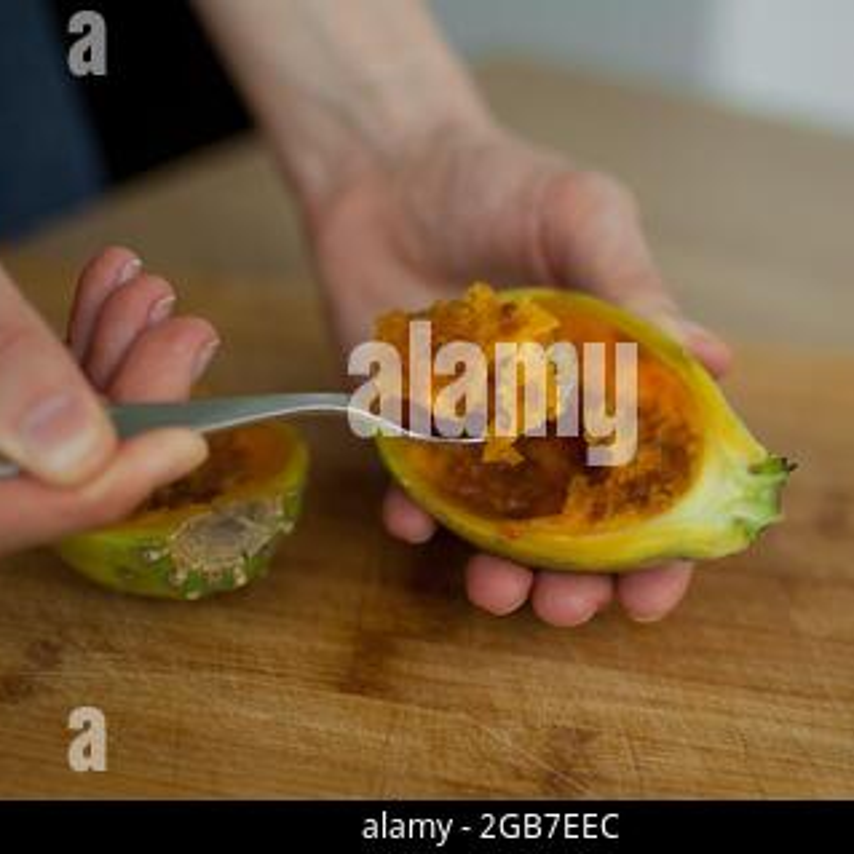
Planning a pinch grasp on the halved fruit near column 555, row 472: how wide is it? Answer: 64 mm
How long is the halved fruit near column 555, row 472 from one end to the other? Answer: It comes to about 106 mm.
